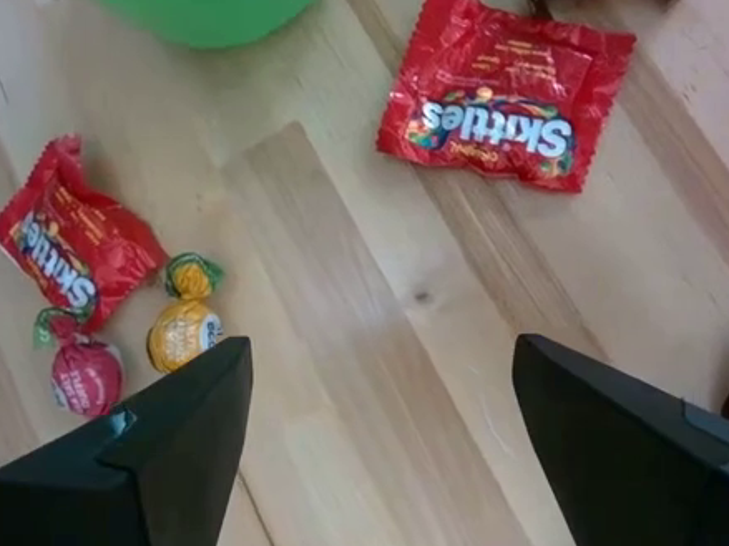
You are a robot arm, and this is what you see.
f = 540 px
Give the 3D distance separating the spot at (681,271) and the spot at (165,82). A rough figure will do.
9 in
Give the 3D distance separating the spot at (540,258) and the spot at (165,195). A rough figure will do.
6 in
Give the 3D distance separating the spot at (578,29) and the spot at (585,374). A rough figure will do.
7 in
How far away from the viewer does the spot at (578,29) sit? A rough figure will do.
8 in
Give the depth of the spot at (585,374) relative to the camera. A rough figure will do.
3 in
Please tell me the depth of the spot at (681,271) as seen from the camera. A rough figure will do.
8 in
